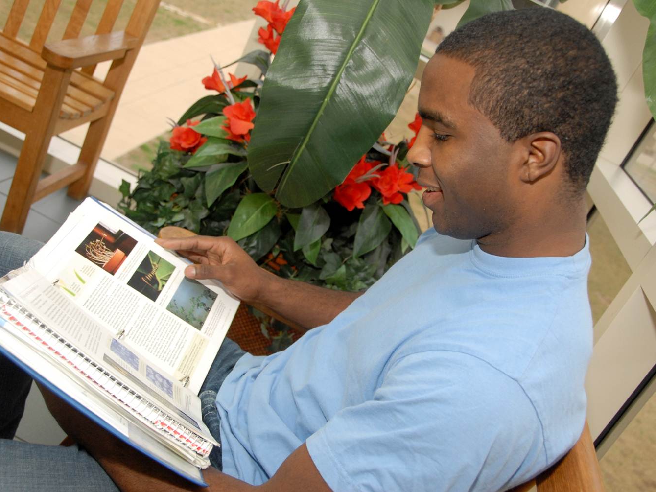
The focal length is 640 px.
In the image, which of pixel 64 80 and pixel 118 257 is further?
pixel 64 80

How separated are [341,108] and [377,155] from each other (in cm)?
64

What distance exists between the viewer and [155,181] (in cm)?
173

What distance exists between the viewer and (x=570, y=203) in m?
0.85

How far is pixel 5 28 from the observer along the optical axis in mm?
2382

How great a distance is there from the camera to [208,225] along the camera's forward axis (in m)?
1.68

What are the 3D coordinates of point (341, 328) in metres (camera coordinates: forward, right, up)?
(1.08, 0.02, -0.14)

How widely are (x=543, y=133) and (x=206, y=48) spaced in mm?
2067

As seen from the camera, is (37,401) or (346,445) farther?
(37,401)

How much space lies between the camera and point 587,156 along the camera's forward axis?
0.82m

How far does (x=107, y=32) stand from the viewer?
91.5 inches

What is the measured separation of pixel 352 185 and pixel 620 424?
2.77ft

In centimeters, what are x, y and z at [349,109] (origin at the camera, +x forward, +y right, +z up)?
(110, 4, 24)

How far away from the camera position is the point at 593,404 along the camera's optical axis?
58.6 inches

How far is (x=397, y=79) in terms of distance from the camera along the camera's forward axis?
110cm

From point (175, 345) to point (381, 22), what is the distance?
26.4 inches

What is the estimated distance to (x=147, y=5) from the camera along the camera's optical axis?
7.59 feet

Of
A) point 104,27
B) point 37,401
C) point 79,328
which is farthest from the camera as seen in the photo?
point 104,27

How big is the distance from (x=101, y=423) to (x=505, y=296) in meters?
0.53

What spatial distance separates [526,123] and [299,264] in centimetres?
96

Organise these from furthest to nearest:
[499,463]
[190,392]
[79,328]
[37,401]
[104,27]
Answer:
[104,27], [37,401], [190,392], [79,328], [499,463]

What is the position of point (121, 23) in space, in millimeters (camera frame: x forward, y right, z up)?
(2694, -873, 942)

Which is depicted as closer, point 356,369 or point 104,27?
point 356,369
